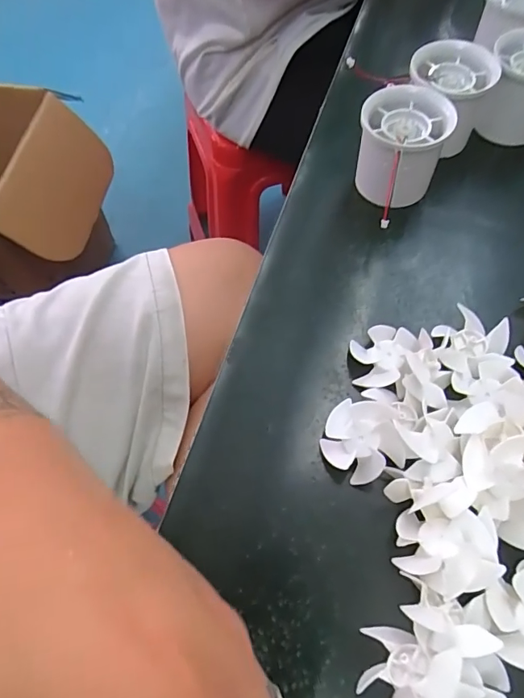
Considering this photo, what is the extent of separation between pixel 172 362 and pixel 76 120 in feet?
3.063

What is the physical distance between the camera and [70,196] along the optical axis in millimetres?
1341

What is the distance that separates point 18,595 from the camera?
11.4 centimetres

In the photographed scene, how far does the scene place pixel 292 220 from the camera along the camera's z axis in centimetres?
31.7

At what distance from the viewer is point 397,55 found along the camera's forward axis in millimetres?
421

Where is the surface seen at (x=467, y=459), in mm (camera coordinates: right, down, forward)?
(95, 51, 218)

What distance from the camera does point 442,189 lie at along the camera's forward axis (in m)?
0.331

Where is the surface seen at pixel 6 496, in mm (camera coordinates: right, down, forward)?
(-72, 41, 130)

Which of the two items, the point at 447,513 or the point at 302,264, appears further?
the point at 302,264

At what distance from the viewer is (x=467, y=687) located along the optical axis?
0.613 feet

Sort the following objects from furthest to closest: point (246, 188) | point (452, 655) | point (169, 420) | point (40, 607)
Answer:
point (246, 188) → point (169, 420) → point (452, 655) → point (40, 607)

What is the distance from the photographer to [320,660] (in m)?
0.208

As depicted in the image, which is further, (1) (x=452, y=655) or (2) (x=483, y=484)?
(2) (x=483, y=484)

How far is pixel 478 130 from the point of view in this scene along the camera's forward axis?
340mm

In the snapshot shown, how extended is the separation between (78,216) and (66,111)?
41.1cm

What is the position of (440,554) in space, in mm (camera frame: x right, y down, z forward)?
(77, 89, 202)

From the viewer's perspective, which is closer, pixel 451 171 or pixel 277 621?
pixel 277 621

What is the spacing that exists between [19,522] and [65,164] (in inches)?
50.79

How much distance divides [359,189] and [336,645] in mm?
276

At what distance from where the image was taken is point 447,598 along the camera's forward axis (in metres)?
0.197

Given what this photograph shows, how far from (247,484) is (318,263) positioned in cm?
14.4

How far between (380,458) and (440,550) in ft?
0.155

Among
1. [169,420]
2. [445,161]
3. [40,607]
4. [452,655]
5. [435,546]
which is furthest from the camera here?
[169,420]
